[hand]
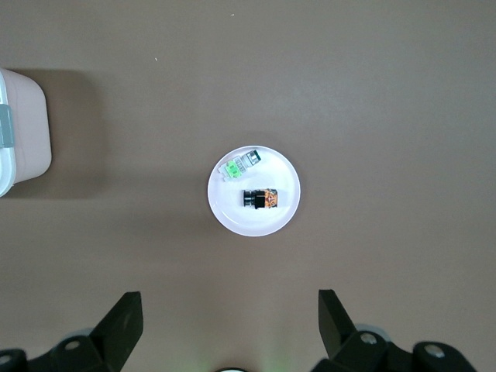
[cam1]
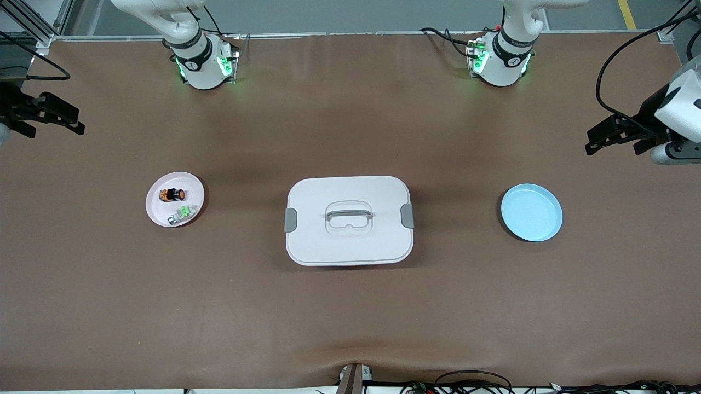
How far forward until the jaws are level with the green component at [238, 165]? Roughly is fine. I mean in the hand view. Roughly 423 mm
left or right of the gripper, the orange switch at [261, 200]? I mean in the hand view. Right
